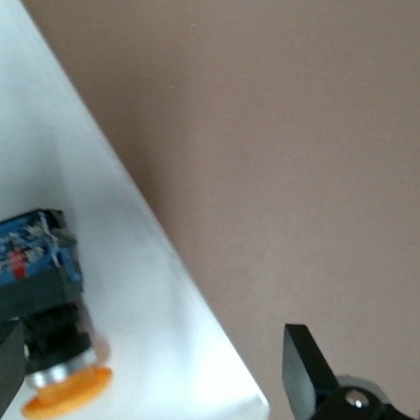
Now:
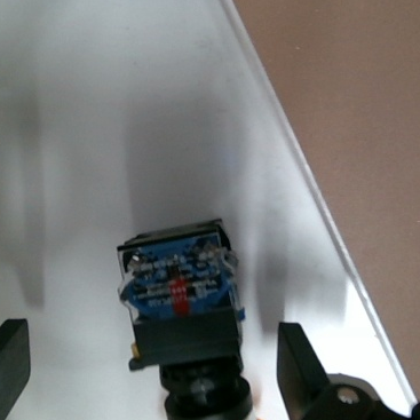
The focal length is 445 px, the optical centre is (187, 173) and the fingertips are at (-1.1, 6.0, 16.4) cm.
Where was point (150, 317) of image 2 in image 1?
out of view
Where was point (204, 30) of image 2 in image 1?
[33, 71]
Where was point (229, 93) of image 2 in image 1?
[57, 114]
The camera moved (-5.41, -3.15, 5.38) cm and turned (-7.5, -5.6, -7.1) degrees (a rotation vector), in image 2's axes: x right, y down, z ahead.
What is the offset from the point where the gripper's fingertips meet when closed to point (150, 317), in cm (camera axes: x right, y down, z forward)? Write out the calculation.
Same point in image 1: out of view, so can't triangulate
Depth by eye ≈ 14.2 cm
Right of the camera = (x − centre x) × depth ÷ focal length = (150 − 187) × 14.2 ÷ 445 = -1.2 cm
Down from the camera = (y − centre y) × depth ÷ focal length = (317 − 173) × 14.2 ÷ 445 = 4.6 cm
Offset = (right, down, depth) − fingertips = (-1.2, 4.6, 14.2) − (-1.1, 6.0, 16.4) = (-0.1, -1.4, -2.2) cm
Would the fingertips close on that exact spot? maybe
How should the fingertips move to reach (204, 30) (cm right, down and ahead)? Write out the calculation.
Same point in image 1: (33, 71)
Lens distortion: small
Without the rotation = (33, 71) rotated by (7.5, 5.6, 7.1) degrees = (92, -5)
Parallax in x = 92 − 204 = -112 px
Pixels from centre = 92 − 187 = -95 px
Depth = (focal length × move right − pixels from centre × move ahead) ÷ parallax = (445 × (-5.41) − (-95) × 5.38) ÷ (-112) = (-2407.45 − (-511.1)) ÷ (-112) = -1896.35 ÷ (-112) = 16.9 cm
Right of the camera = (x − centre x) × depth ÷ focal length = (204 − 187) × 16.9 ÷ 445 = 0.6 cm
Down from the camera = (y − centre y) × depth ÷ focal length = (30 − 173) × 16.9 ÷ 445 = -5.4 cm
Offset = (right, down, depth) − fingertips = (0.6, -5.4, 16.9) − (-1.1, 6.0, 16.4) = (1.7, -11.4, 0.5) cm
Would the fingertips close on that exact spot? no
